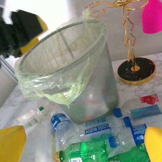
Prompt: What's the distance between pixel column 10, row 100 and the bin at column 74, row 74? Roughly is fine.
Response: That's roughly 69 centimetres.

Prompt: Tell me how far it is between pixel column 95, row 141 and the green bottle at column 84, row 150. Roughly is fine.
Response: Around 4 centimetres.

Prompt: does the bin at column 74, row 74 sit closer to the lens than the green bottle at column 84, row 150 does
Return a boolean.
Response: True

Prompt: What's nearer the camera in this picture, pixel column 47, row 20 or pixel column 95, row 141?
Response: Pixel column 95, row 141 is closer to the camera.

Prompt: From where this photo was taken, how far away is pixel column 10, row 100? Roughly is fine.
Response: It's roughly 81 centimetres from the lens.

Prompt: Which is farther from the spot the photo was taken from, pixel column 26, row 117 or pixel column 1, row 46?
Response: I'd go with pixel column 26, row 117.

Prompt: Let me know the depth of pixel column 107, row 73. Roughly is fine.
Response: Approximately 36 centimetres.

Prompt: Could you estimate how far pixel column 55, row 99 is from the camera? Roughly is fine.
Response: Somewhere near 34 centimetres.

